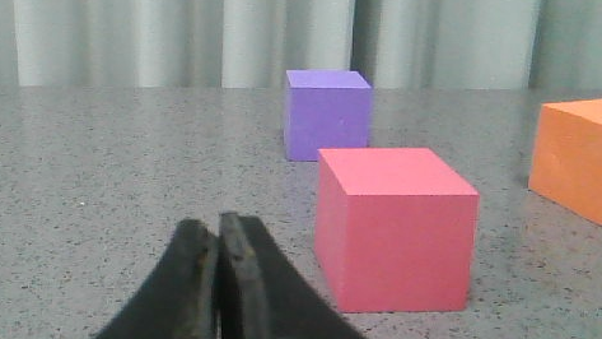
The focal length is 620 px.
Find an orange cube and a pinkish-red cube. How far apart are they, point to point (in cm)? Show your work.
Orange cube: at (578, 144), depth ≈ 39.8 cm
Pinkish-red cube: at (397, 214), depth ≈ 28.2 cm
Offset in the image plane ≈ 14.9 cm
Depth offset = 39.8 - 28.2 = 11.6 cm
Straight-line distance = sqrt(offset in the image plane^2 + depth offset^2) = sqrt(14.9^2 + 11.6^2) = 18.9 cm
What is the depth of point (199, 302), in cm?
8.7
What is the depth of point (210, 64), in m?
0.727
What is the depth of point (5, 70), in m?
0.724
